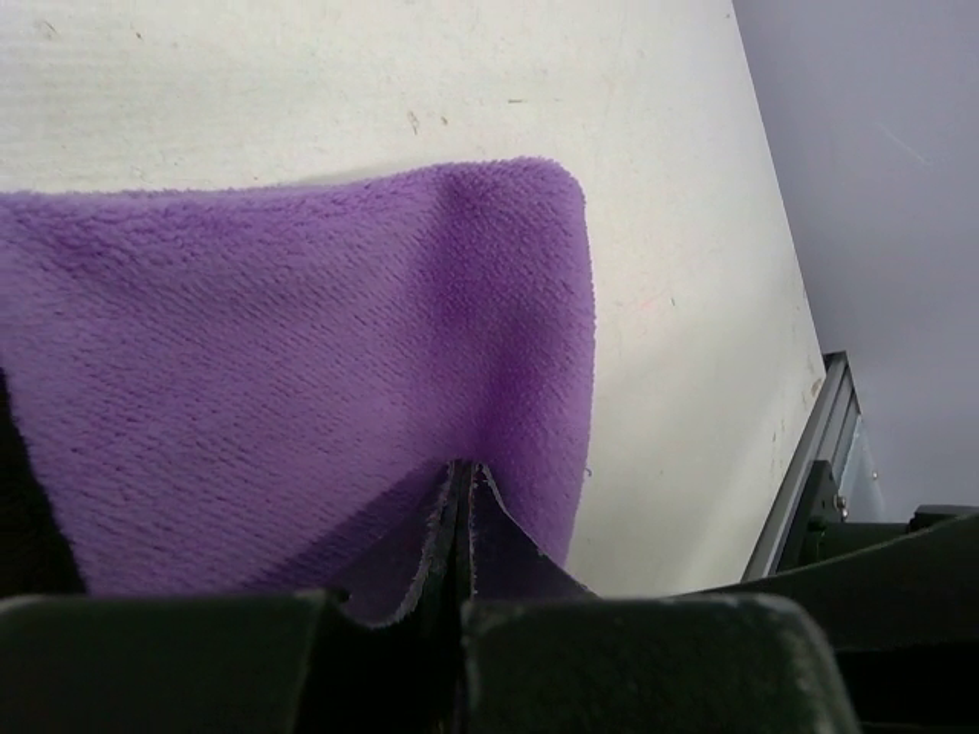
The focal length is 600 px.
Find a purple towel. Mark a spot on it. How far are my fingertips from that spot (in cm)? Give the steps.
Where the fingertips would meet: pixel (466, 470), depth ~ 14.8 cm
Purple towel: pixel (250, 373), depth ~ 11.6 cm
Forward = object depth - fingertip depth = 11.6 - 14.8 = -3.2 cm
Right of the fingertips ~ -4.1 cm
Down from the fingertips ~ -2.4 cm
Distance = sqrt(forward**2 + right**2 + down**2) = sqrt((-3.2)**2 + (-4.1)**2 + (-2.4)**2) = 5.7 cm
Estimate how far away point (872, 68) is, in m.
0.521
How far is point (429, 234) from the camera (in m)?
0.138
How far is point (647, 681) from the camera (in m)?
0.031
